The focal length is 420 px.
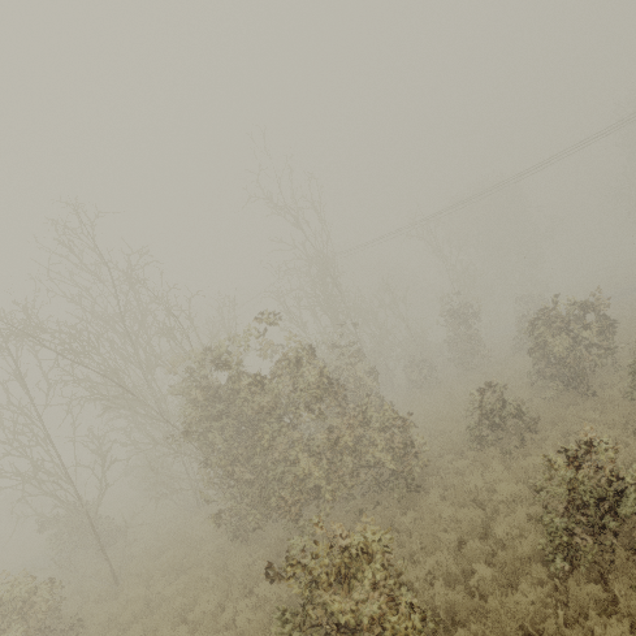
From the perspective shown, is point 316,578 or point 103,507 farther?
point 103,507

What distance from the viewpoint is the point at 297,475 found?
1088 cm

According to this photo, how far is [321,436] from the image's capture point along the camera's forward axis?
10.8 meters

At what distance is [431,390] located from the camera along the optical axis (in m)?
24.9

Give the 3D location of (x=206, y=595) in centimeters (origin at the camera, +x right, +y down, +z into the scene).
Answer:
(-271, 683, 1004)

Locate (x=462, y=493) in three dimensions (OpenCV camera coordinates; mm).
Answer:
(3683, 4476, 10067)

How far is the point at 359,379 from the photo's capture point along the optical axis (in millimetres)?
17059

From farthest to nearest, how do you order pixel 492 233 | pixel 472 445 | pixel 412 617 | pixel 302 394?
pixel 492 233
pixel 472 445
pixel 302 394
pixel 412 617

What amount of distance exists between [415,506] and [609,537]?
5353 millimetres

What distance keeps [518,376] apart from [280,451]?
1371 centimetres

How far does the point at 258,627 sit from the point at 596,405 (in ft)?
37.0

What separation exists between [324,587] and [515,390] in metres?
14.1

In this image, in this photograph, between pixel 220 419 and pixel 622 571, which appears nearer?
pixel 622 571

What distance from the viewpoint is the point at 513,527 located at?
801cm

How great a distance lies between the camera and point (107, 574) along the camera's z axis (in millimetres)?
14569

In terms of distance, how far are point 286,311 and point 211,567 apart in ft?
37.9

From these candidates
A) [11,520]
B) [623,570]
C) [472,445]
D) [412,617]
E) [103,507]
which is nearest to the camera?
[412,617]

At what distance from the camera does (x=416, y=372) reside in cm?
2543

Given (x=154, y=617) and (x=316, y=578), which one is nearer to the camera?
(x=316, y=578)

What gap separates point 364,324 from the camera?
26798 millimetres

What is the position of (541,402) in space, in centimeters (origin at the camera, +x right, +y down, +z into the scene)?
(781, 298, 1381)

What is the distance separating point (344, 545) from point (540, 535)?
12.7ft
